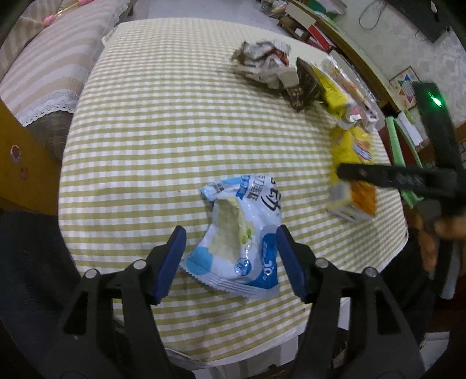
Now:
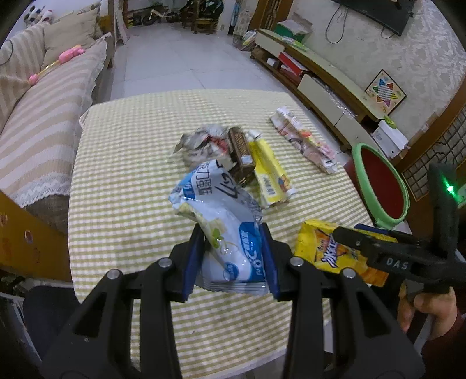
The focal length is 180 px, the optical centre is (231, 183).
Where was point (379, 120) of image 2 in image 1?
[399, 111]
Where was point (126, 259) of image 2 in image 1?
[145, 170]
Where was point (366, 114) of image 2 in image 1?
[388, 101]
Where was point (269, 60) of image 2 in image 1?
[298, 30]
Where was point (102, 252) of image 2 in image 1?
[110, 160]
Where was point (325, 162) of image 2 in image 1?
[369, 117]
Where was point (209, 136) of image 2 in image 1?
[274, 47]
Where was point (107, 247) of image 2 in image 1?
[119, 154]
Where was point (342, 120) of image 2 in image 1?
hidden
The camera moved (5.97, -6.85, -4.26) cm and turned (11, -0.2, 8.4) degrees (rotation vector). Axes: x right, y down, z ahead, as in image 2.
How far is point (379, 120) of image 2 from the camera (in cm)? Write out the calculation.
Same point in image 1: (399, 111)
Lens distortion: too large to triangulate
Estimated depth ≈ 85.8 cm
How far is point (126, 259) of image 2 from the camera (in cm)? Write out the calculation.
Same point in image 1: (145, 170)
Lens distortion: too large to triangulate
Estimated depth ≈ 18.3 cm
